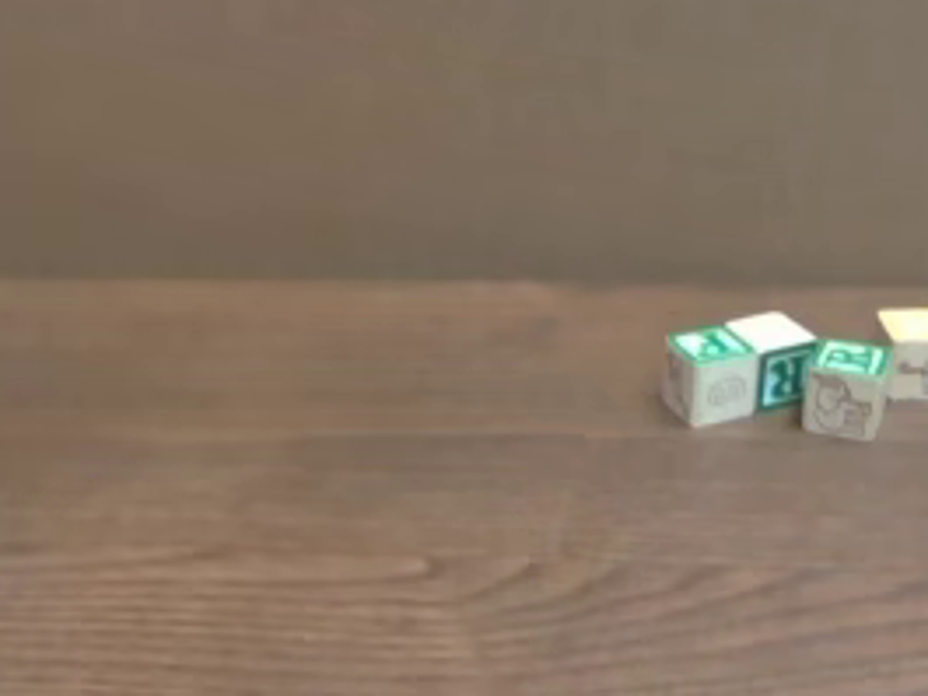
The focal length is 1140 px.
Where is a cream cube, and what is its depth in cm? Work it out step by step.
Pixel: (922, 330)
Edges: (920, 309), (920, 400)
Size in pixels = 400 - 309 = 91 px
True size ~ 3.9 cm
Distance from the camera = focal length * true size / size in pixels = 1140 * 3.9 / 91 = 48.9 cm
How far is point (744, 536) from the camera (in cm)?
41.2
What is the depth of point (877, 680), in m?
0.35
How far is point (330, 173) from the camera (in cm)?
62.1
